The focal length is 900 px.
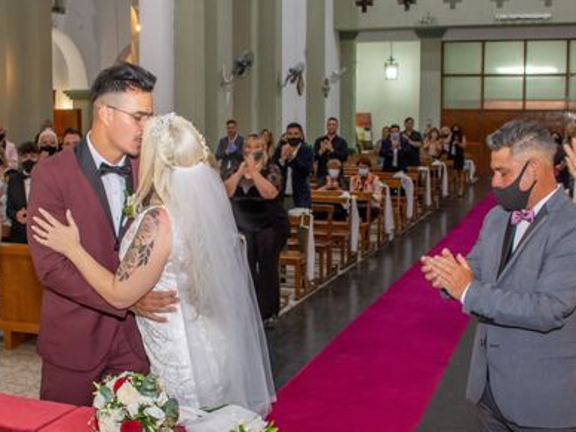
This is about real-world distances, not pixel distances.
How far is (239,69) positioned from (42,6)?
12.3 ft

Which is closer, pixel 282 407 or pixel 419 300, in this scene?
pixel 282 407

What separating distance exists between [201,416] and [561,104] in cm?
2349

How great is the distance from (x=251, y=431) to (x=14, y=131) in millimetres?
13600

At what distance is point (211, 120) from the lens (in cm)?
1402

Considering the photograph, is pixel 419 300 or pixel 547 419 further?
pixel 419 300

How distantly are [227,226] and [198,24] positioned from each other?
10315 mm

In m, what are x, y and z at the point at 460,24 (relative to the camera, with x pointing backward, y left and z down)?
(-23.30, -4.45, -4.94)

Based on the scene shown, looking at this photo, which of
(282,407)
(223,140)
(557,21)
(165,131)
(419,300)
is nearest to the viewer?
(165,131)

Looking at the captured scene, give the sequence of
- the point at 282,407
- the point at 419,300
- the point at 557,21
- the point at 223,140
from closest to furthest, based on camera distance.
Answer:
the point at 282,407
the point at 419,300
the point at 223,140
the point at 557,21

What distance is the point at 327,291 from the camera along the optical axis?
995 centimetres

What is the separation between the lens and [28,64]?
1530 cm

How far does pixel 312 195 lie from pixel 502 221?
8.03 m

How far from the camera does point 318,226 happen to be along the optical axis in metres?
11.2

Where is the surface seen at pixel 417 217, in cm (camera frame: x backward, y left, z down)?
(-1594, -228, 2)

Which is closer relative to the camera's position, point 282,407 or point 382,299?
point 282,407

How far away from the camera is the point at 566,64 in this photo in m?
24.6

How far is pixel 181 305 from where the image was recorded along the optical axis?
3054mm

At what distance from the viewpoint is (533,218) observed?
335cm

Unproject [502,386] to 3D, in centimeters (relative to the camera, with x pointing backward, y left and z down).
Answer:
(-336, -79, 63)

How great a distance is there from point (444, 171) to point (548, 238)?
15.1m

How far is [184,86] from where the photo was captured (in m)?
13.1

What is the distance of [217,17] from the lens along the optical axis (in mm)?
13959
